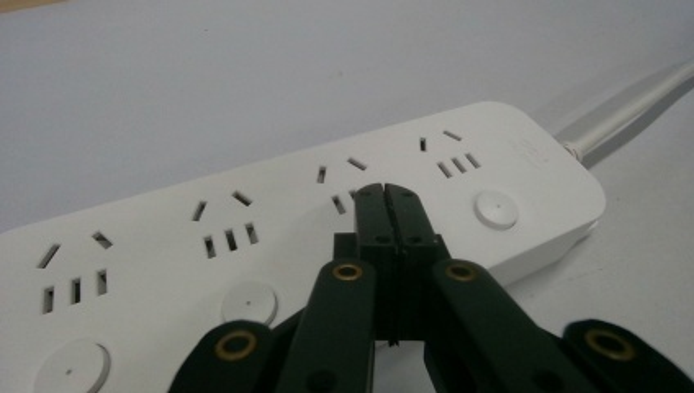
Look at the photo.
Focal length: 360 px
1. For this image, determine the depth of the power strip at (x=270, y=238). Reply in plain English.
The depth is 0.110m.
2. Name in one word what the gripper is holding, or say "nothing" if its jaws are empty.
Nothing
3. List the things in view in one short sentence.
A white power strip with its cable, a dark gripper and a pale surface are in view.
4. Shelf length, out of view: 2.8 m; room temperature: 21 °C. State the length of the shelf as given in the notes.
The shelf is 2.8 m long.
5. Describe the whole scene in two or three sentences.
A long white block with groups of slots and round buttons lies diagonally on a plain, pale surface, with a white cable leaving its right end. A dark gripper with brass-coloured rings at its joints reaches in from the bottom of the view, its jaws closed in front of the block.
